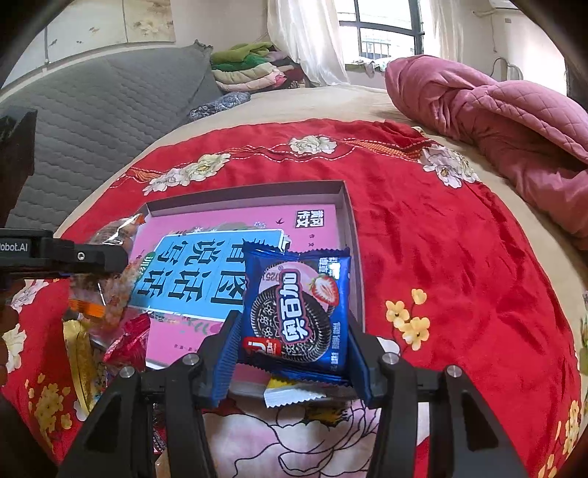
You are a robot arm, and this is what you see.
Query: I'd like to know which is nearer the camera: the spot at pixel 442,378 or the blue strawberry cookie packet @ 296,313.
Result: the spot at pixel 442,378
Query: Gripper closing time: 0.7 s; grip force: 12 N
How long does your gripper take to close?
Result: My gripper takes 0.7 s to close.
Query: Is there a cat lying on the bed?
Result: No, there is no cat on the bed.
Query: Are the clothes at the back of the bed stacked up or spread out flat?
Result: Stacked up
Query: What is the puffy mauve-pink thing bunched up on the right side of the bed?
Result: A quilt
